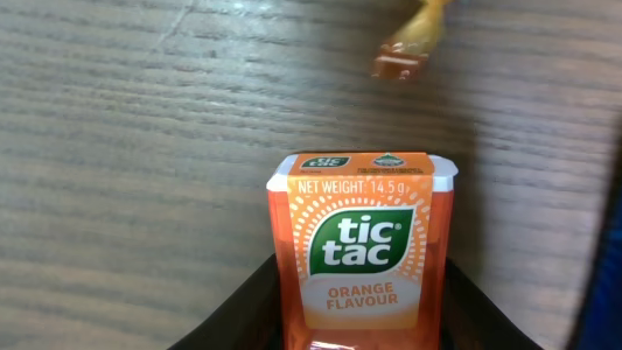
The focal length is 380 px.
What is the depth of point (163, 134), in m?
0.09
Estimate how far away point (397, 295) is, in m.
0.07
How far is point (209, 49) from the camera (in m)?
0.08
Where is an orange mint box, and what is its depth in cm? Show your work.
Location: (360, 203)
Endpoints: (277, 251), (446, 251)
Size in pixels = 446 - 277 = 169 px
Real size ≈ 3.2 cm
Distance from the camera = focal length · real size / size in pixels = 380 · 3.2 / 169 = 7.2 cm
